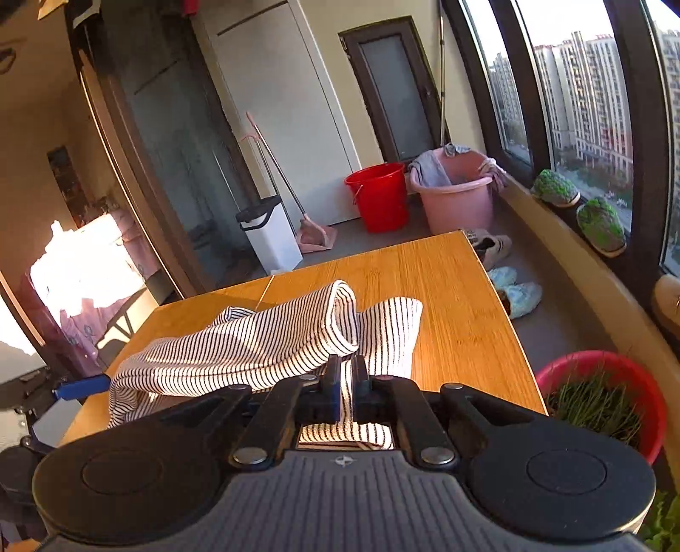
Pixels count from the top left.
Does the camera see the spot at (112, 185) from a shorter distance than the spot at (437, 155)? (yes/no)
no
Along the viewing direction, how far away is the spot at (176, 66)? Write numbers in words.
one hundred forty-seven centimetres
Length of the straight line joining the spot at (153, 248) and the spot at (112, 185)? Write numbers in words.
two hundred sixty-four centimetres
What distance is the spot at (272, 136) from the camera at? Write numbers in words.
one hundred seventy-six centimetres
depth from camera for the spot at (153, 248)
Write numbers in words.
one hundred twenty centimetres
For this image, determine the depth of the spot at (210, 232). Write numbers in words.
one hundred sixty-seven centimetres
